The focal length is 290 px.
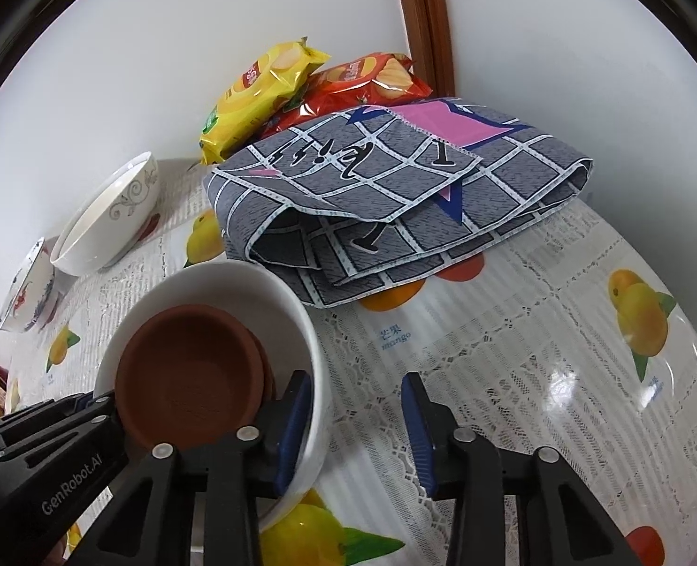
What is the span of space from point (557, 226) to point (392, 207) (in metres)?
0.125

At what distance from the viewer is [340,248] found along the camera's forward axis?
157 millimetres

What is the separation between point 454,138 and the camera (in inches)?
7.58

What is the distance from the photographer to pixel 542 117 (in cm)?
27.4

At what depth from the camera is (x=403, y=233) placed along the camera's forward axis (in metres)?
0.162

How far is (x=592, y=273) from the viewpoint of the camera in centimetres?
14.0

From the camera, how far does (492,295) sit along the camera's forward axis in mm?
148

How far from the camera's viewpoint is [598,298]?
0.130 m

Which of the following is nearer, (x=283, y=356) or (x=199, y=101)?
(x=283, y=356)

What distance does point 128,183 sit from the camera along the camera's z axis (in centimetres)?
22.5

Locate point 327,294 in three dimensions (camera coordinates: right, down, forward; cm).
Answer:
(-1.0, 0.6, 14.7)

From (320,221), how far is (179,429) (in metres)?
0.137

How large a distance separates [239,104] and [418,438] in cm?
34.1

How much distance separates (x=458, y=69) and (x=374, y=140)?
331mm

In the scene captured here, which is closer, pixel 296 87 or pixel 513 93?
pixel 296 87

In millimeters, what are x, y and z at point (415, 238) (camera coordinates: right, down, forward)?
(38, -25, 159)

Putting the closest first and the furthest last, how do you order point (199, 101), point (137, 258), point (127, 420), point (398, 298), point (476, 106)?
1. point (127, 420)
2. point (398, 298)
3. point (476, 106)
4. point (137, 258)
5. point (199, 101)

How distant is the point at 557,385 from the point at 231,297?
16.7 centimetres

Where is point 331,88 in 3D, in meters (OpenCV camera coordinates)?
(-0.021, -0.216, 0.266)

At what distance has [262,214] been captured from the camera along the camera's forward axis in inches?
4.53

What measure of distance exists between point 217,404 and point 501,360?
137 mm

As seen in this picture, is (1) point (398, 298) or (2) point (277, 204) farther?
(1) point (398, 298)

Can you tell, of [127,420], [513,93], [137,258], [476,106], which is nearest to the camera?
[127,420]
